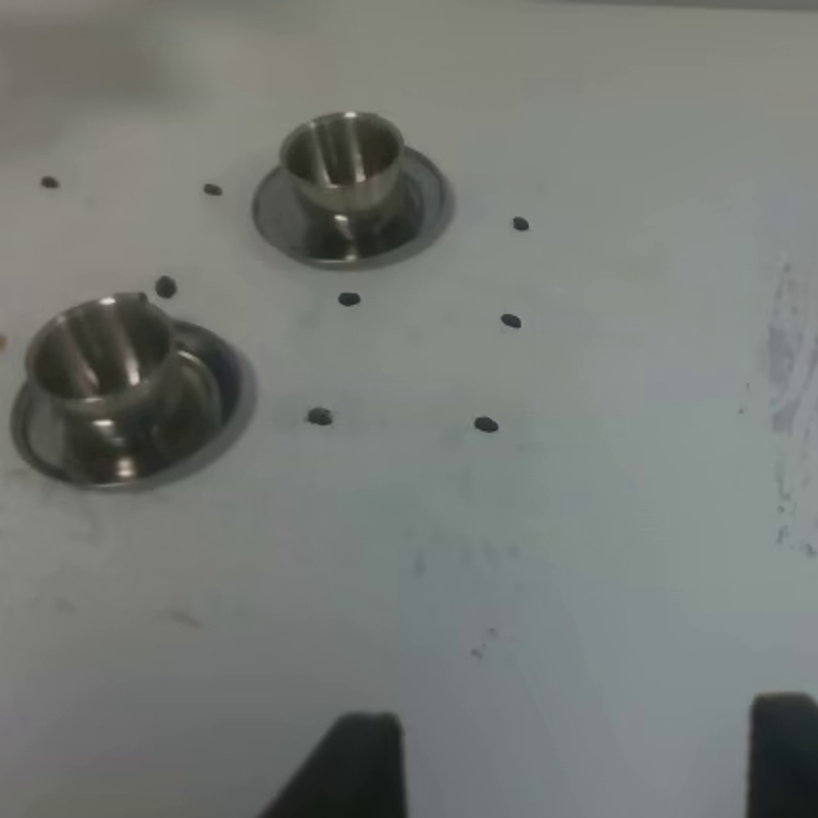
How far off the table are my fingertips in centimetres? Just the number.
24.6

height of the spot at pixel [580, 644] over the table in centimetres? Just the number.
0.0

